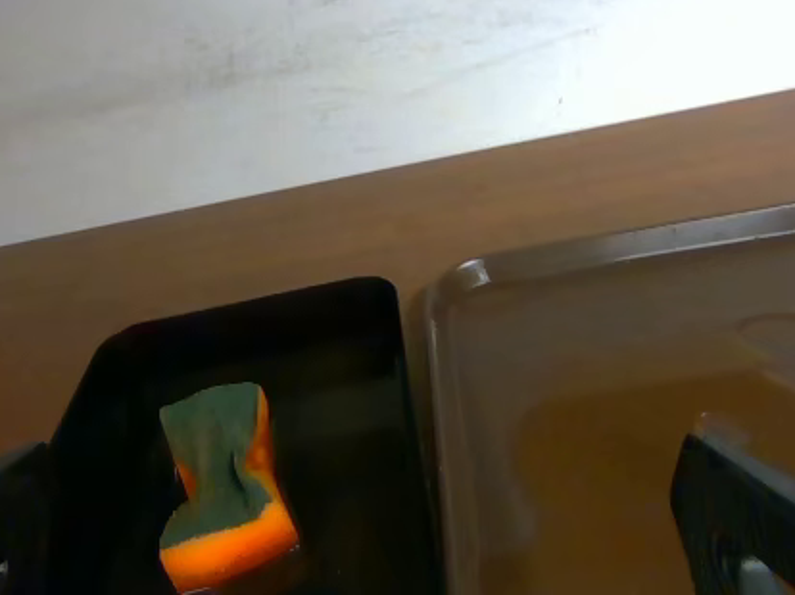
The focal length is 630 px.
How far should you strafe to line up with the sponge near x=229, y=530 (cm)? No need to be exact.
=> left: 6 cm
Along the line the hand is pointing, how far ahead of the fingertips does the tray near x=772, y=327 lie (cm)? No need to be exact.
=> ~21 cm
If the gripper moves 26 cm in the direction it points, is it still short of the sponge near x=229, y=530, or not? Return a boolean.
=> false
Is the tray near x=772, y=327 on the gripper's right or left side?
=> right
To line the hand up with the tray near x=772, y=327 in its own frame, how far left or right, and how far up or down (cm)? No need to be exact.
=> right: 21 cm, then down: 11 cm
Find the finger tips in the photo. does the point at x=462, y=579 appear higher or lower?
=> lower
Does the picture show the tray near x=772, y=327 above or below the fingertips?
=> above
